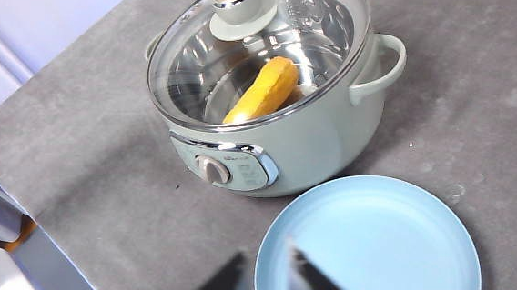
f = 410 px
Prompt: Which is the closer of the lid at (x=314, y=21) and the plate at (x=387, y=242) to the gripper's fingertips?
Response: The plate

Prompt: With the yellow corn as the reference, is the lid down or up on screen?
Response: Up

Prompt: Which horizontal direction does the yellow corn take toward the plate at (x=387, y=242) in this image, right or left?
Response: Right

